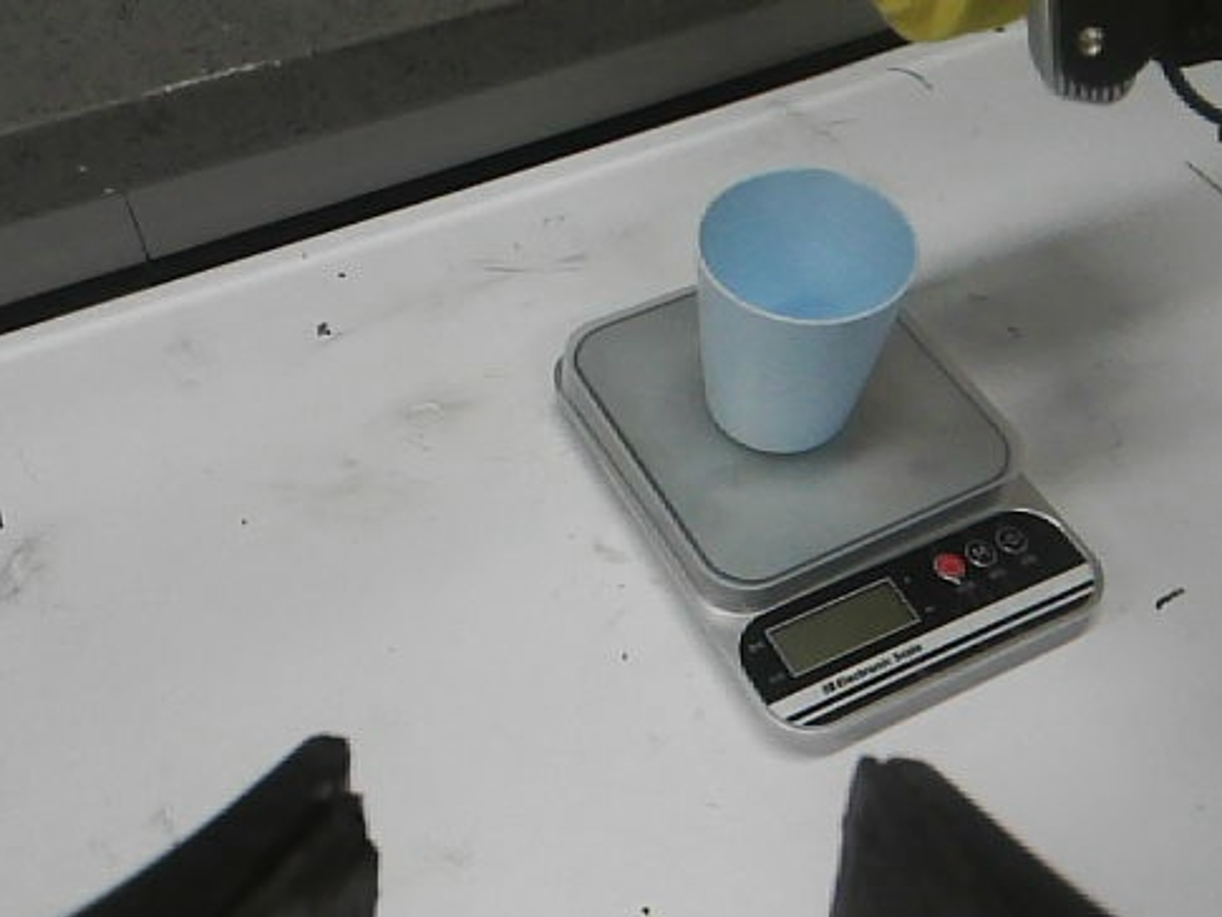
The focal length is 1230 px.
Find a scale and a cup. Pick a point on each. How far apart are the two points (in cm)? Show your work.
Scale: at (867, 573), depth ≈ 45.6 cm
Cup: at (807, 253), depth ≈ 45.7 cm
Difference in the image plane ≈ 12.0 cm
Depth difference = 45.7 - 45.6 = 0.1 cm
Distance = √(difference in the image plane² + depth difference²) = √(12.0² + 0.1²) = 12.0 cm
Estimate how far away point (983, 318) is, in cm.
56.9
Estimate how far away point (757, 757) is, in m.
0.437
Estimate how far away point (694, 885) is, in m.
0.410
